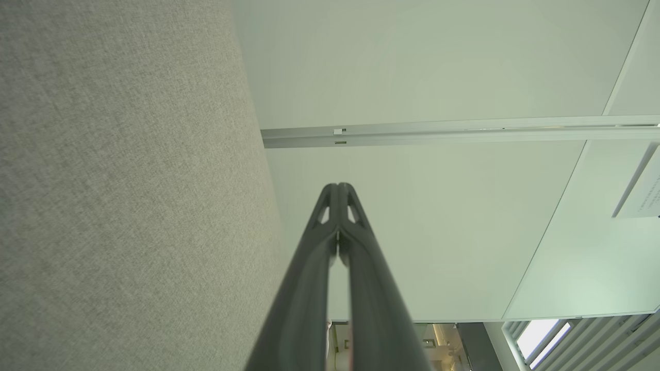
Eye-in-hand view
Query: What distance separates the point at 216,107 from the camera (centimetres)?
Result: 26.1 cm.
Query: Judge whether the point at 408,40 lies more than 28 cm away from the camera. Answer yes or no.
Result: Yes.
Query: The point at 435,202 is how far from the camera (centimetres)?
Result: 84.7 cm.
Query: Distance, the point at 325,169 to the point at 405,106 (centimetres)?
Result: 30.3 cm.
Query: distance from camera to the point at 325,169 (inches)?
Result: 31.9 in.
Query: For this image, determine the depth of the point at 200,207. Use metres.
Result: 0.226 m.
